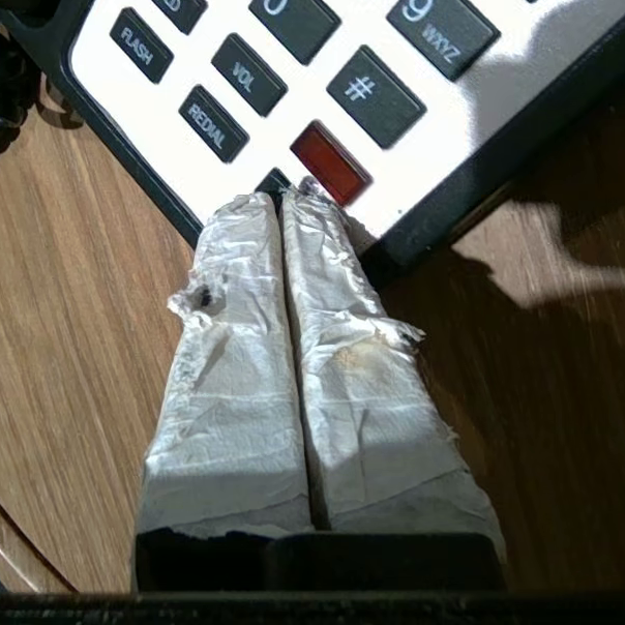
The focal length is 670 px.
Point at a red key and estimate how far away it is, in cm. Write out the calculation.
Position in the image: (330, 160)
Edges: (301, 133), (360, 195)
Size in pixels = sqrt((360 - 301)^2 + (195 - 133)^2) = 86 px
True size ≈ 1.5 cm
Distance from the camera = focal length * true size / size in pixels = 670 * 1.5 / 86 = 11.7 cm
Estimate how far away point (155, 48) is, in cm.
13.2
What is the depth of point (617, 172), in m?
0.128
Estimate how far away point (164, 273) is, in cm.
18.5
